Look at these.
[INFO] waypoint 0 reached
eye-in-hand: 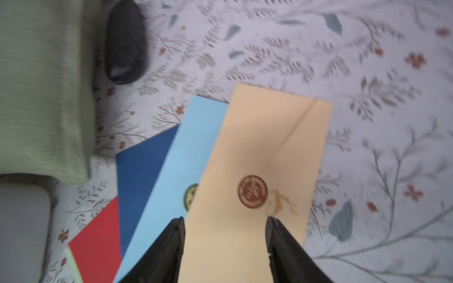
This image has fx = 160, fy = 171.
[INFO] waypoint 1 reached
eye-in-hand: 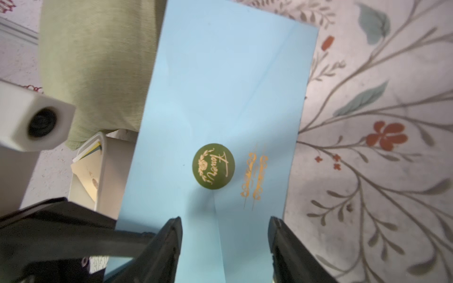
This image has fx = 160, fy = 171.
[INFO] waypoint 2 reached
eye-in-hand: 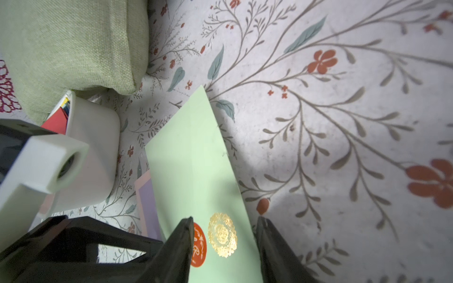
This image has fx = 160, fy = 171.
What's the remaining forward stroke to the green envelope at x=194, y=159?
5.4 centimetres
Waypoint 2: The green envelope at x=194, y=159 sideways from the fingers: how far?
left: 2.8 centimetres
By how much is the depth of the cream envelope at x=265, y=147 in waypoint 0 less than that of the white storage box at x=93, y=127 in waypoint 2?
4.6 centimetres
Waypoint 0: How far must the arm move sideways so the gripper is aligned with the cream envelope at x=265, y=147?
right: 4.3 centimetres
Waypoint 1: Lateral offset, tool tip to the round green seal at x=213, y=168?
left: 0.9 centimetres
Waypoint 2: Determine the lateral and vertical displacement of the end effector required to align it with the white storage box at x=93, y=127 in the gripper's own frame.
left: 18.6 centimetres / up: 0.2 centimetres
